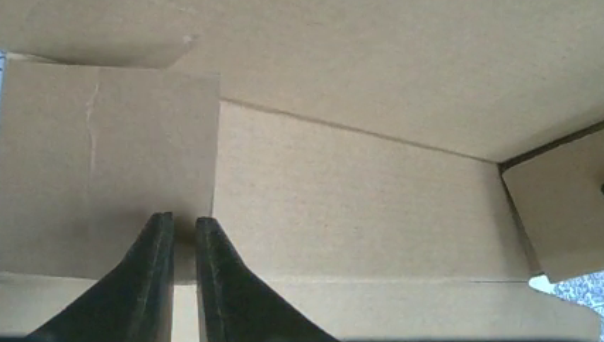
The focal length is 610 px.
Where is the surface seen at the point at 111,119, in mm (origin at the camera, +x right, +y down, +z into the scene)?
(-48, -13, 147)

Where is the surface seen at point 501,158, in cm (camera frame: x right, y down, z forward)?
(9.3, -0.6, 31.1)

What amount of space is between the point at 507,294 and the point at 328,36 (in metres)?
0.19

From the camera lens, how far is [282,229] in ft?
0.71

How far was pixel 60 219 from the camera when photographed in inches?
5.61

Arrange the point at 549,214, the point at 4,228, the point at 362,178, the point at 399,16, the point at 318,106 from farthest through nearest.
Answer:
1. the point at 549,214
2. the point at 362,178
3. the point at 318,106
4. the point at 399,16
5. the point at 4,228

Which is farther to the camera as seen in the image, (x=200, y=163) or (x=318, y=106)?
(x=318, y=106)

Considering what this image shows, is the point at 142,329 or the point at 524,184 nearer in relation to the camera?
the point at 142,329

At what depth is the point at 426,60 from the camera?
198 millimetres

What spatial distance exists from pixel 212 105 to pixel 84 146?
3.4 cm

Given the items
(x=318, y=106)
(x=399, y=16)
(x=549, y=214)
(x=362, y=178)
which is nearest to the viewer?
(x=399, y=16)

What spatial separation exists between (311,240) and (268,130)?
0.144 ft

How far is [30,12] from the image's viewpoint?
5.17 inches

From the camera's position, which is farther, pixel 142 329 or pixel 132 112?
pixel 132 112

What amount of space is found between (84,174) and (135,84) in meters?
0.03

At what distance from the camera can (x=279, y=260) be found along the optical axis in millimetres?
214

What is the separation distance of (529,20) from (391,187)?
0.09m

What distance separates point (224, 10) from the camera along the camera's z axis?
148 mm

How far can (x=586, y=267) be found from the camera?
0.30 metres

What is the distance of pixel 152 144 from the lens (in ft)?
0.49

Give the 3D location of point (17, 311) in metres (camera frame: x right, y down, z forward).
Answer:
(-0.093, 0.046, 0.187)

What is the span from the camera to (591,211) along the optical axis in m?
0.30
